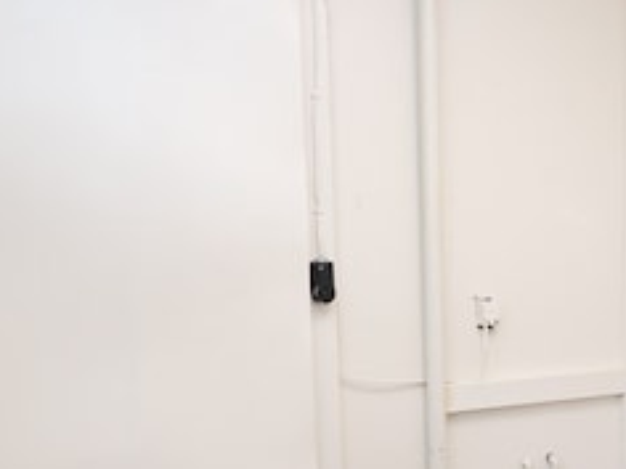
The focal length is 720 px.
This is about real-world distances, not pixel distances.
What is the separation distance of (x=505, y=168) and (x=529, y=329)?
0.58 metres

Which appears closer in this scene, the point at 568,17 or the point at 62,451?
the point at 62,451

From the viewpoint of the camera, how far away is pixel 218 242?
2.23m

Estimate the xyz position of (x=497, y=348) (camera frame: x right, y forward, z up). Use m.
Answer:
(0.66, 2.48, -0.41)

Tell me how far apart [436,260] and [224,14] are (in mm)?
953

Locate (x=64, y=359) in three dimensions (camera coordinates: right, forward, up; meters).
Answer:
(-0.66, 2.14, -0.36)

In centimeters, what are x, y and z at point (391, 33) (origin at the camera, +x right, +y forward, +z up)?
(28, 247, 64)

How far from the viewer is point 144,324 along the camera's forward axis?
218 centimetres

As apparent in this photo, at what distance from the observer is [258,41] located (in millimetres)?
2295

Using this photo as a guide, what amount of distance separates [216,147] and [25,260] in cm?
60

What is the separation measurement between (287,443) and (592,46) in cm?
178

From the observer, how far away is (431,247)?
2.37 meters

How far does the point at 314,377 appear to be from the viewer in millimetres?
2296

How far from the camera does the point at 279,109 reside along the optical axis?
229cm

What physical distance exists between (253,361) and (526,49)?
144cm

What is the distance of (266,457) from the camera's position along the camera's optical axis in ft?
7.25

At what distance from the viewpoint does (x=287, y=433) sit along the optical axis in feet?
7.32

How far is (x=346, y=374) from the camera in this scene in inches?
93.2

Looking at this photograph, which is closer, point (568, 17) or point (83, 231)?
point (83, 231)

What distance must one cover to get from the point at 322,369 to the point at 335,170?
25.2 inches
